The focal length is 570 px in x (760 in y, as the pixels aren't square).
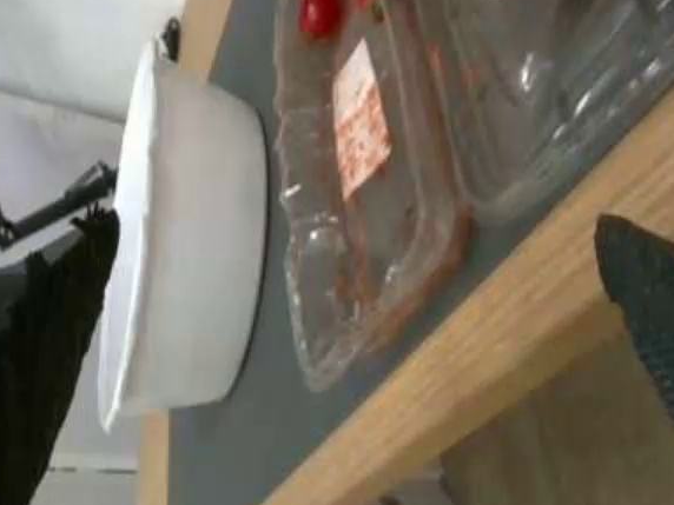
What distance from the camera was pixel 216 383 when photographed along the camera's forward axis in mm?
442

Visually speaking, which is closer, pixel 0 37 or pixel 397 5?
pixel 397 5

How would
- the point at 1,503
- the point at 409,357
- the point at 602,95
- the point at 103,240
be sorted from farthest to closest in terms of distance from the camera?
the point at 409,357 > the point at 602,95 > the point at 103,240 > the point at 1,503

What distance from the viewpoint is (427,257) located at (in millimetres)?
234

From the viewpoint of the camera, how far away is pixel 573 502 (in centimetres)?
94.8

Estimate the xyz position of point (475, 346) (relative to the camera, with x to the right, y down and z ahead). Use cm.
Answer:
(5.2, 2.7, 22.1)

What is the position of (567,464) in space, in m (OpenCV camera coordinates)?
(0.378, 0.261, 0.963)

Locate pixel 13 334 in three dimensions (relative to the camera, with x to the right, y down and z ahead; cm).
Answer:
(-5.0, 1.0, 8.7)

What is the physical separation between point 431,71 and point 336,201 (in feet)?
0.275

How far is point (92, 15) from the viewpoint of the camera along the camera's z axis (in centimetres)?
92.8

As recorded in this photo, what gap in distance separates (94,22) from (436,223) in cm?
88.5

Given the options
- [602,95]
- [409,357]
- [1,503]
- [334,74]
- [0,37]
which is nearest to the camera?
[1,503]

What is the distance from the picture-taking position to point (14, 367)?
0.087 m

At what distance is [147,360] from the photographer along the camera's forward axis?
39.5cm

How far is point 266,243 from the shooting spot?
42.6 cm

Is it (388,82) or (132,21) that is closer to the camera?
(388,82)

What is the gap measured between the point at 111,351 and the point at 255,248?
188 millimetres

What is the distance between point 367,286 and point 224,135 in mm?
196

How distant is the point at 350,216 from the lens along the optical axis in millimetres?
297

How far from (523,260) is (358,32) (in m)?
0.151

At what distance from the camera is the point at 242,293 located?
16.35 inches

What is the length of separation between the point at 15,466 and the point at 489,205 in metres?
0.171

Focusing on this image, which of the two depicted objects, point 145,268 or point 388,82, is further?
point 145,268
